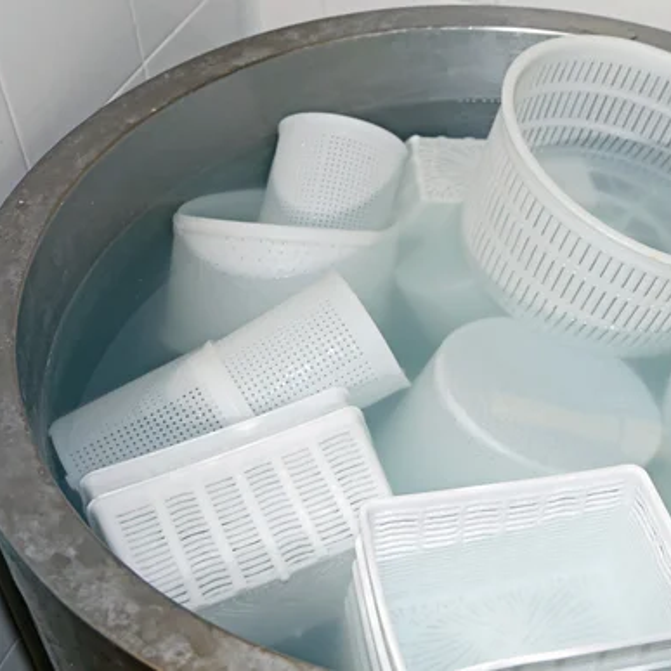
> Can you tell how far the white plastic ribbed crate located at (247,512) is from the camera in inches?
39.4
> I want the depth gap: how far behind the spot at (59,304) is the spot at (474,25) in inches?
6.5
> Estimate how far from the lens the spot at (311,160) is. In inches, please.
47.7
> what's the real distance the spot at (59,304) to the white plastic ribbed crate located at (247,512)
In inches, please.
8.1
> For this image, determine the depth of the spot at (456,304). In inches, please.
46.5
